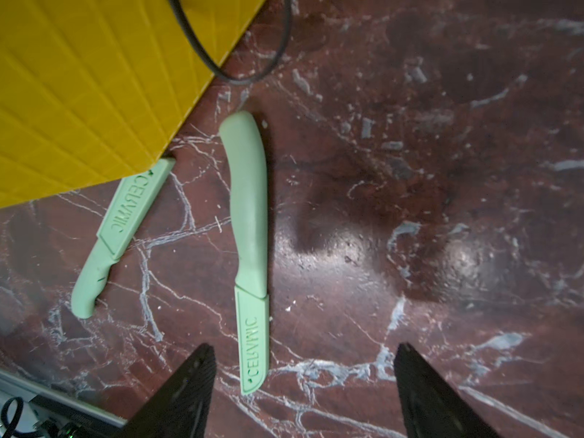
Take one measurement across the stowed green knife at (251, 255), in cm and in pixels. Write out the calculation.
Actual size ≈ 15.3 cm
Opposite edges: (239, 112), (262, 382)
Size in the image = √((262 − 239)² + (382 − 112)²) = 271 px
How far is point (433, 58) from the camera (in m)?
0.084
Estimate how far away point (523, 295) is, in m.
0.099
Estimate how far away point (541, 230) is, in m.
0.090
